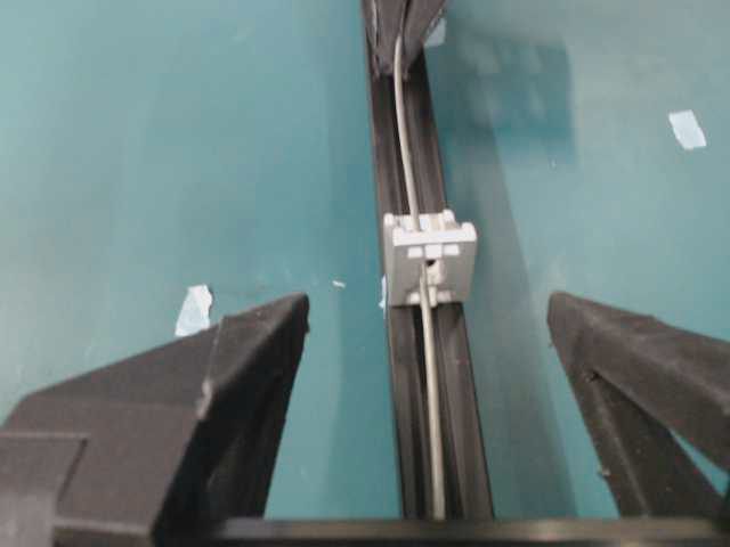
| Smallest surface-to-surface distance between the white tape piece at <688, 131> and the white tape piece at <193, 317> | 176 millimeters |
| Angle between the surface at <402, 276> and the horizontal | 88 degrees |
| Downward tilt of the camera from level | 55 degrees |
